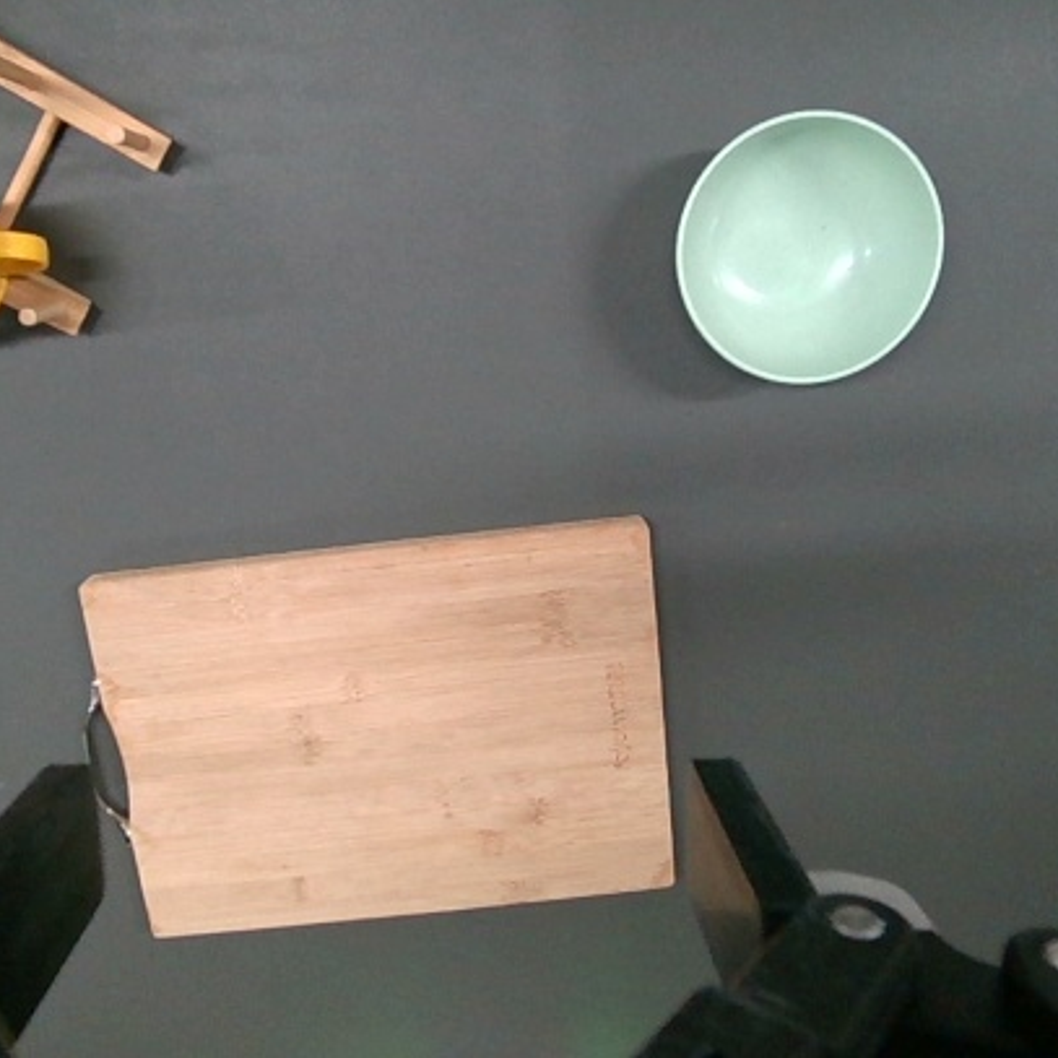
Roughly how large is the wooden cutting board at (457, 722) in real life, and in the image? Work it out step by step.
True size ≈ 32.2 cm
Edges: (124, 757), (659, 701)
Size in pixels = √((659 - 124)² + (757 - 701)²) = 538 px
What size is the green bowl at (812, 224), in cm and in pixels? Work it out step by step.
True size ≈ 13.8 cm
Edges: (809, 113), (809, 383)
Size in pixels = 383 - 113 = 270 px
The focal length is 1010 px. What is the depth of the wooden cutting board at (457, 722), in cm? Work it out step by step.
Depth = focal length × true size / size in pixels = 1010 × 32.2 / 538 = 60.4 cm
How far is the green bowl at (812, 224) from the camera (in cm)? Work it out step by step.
Depth = focal length × true size / size in pixels = 1010 × 13.8 / 270 = 51.6 cm
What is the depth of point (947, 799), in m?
0.625
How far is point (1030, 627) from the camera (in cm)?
60.1
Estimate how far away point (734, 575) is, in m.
0.594
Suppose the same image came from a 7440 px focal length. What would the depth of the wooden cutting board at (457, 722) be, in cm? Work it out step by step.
Depth = focal length × true size / size in pixels = 7440 × 32.2 / 538 = 445.3 cm
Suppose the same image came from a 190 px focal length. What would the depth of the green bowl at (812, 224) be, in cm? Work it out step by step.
Depth = focal length × true size / size in pixels = 190 × 13.8 / 270 = 9.7 cm
